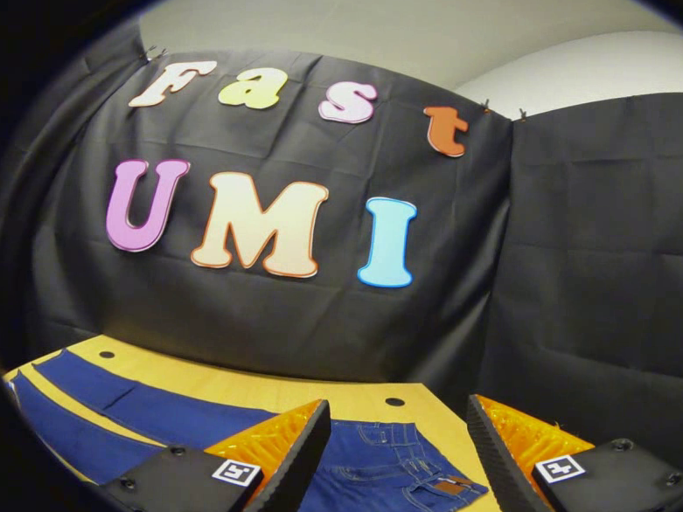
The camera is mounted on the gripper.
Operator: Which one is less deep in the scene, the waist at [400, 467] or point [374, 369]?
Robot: The waist at [400, 467] is closer.
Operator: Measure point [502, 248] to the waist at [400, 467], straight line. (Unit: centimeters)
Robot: Looks like 93.5 cm.
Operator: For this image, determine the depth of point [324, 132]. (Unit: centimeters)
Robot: That's 82.0 cm.
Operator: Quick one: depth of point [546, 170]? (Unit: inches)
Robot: Roughly 32.7 in from the viewpoint.
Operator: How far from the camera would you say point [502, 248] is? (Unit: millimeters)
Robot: It's roughly 961 mm from the lens.
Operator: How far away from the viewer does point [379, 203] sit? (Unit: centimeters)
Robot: 83.7 cm or so.
